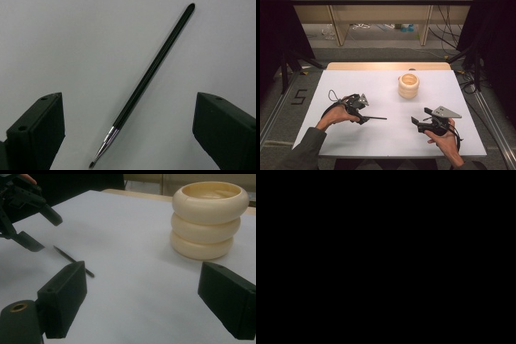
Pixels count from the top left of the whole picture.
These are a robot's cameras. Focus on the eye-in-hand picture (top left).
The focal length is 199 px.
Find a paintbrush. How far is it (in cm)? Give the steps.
Position in the image: (147, 79)
Edges: (91, 167), (193, 3)
Span in pixels = √((193 − 91)² + (167 − 3)²) = 193 px
Actual span ≈ 15.0 cm
Distance from the camera = focal length × actual span ÷ span in pixels = 199 × 15.0 ÷ 193 = 15.5 cm
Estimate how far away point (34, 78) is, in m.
0.167
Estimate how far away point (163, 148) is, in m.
0.144
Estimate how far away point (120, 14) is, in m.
0.167
